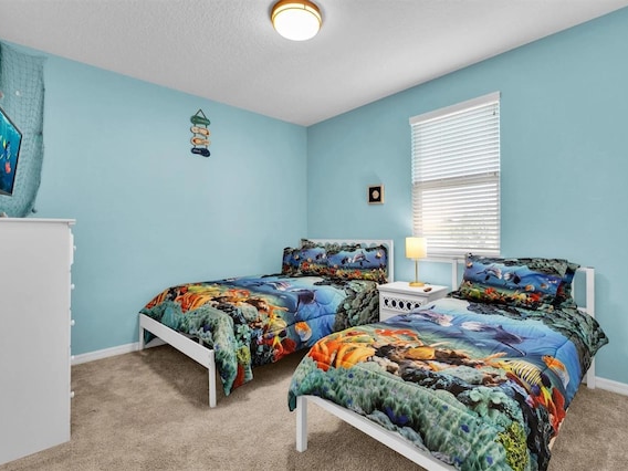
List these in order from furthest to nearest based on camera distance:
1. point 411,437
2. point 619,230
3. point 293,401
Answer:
point 619,230 → point 293,401 → point 411,437

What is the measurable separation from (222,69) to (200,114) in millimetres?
786

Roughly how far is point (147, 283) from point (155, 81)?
204cm

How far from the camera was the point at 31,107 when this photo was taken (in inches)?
109

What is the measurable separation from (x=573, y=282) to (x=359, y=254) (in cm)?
187

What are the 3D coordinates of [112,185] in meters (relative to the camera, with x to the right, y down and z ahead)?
(-1.90, -0.48, 3.21)

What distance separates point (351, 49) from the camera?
2742 mm

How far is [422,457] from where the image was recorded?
1.25m

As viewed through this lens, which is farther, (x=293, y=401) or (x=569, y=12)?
(x=569, y=12)

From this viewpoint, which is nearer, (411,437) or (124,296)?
(411,437)

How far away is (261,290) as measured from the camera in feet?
9.75

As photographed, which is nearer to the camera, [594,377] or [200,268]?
[594,377]

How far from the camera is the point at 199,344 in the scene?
2386 millimetres

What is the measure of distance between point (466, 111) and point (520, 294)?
1768mm

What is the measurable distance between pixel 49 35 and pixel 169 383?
9.31 ft

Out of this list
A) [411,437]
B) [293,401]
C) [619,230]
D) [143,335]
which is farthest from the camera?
[143,335]

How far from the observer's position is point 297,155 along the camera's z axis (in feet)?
15.5

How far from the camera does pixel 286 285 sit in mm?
3133

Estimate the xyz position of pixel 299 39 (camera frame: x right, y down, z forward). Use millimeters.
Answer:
(-104, -1416, 2402)

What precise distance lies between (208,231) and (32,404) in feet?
7.45

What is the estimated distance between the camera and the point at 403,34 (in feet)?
8.28

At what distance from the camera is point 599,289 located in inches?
91.2

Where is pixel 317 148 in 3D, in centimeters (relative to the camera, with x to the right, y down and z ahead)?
(6, -121, 463)
